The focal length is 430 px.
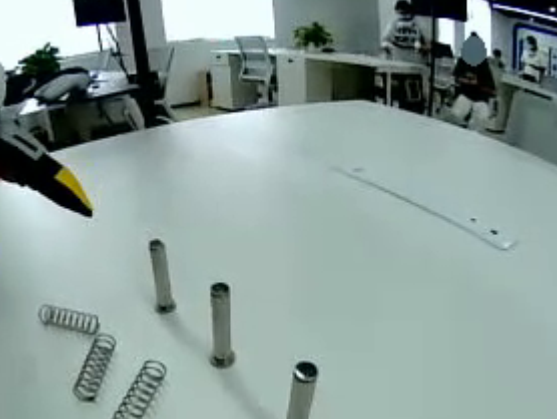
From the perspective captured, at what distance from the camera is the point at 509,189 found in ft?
2.132

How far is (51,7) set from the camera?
3742 millimetres

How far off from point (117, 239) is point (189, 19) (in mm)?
5045

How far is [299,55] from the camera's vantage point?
154.63 inches

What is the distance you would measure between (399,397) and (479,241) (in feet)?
0.917

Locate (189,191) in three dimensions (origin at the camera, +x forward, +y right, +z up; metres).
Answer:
(0.548, -0.115, 0.025)

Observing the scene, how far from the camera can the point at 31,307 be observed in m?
0.308

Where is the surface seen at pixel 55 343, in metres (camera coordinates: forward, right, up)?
(0.270, -0.165, -0.097)

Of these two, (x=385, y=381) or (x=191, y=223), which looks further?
(x=191, y=223)

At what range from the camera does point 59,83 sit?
0.931 meters

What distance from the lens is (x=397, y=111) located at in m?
1.207

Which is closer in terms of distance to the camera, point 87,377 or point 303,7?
point 87,377

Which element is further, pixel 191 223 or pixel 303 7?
pixel 303 7

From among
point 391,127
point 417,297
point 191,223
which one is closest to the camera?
point 417,297

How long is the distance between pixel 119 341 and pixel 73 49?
466.4 centimetres

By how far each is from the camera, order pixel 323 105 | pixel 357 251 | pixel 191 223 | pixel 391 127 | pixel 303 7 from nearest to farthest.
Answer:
pixel 357 251 → pixel 191 223 → pixel 391 127 → pixel 323 105 → pixel 303 7

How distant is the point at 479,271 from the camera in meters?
0.397

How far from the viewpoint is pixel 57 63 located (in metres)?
2.801

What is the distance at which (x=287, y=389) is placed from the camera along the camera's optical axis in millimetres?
248

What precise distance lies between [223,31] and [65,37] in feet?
6.406

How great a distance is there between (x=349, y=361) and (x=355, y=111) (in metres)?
0.954

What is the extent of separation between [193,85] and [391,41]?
2448 mm

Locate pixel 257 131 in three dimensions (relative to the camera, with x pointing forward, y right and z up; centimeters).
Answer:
(86.6, -3.8, 16.1)
